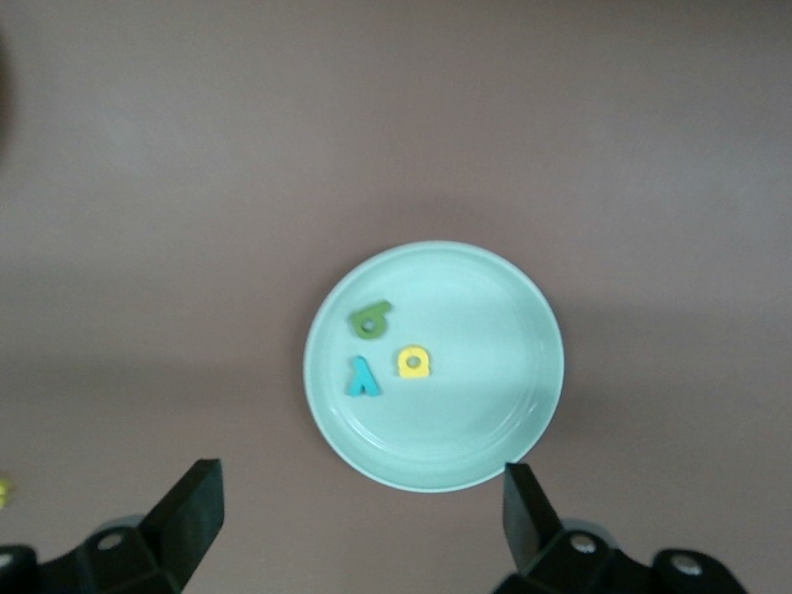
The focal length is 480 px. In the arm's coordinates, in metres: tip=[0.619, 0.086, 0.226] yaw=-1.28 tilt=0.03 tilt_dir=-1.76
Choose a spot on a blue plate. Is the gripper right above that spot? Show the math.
Blue plate: at (433, 361)
Going straight down, the gripper lands at: (375, 339)
Error right in the picture ≈ 0.046 m
Error up in the picture ≈ -0.021 m
Picture right, in the arm's axes = (cos(yaw), sin(yaw)) = (cos(-1.28), sin(-1.28)) = (0.287, -0.958)
Picture up, in the arm's axes = (-sin(yaw), cos(yaw)) = (0.958, 0.287)
Move = error right × picture right + error up × picture up = 0.046 × (0.287, -0.958) + (-0.021) × (0.958, 0.287) = (-0.007, -0.050) m
Target = tip + move = (0.619, 0.086) + (-0.007, -0.050) = (0.612, 0.036) m
Distance to move = √((-0.007)² + (-0.050)²) = 0.050 m
Lined up (within 0.02 m)? 0.050 ≥ 0.02, so no
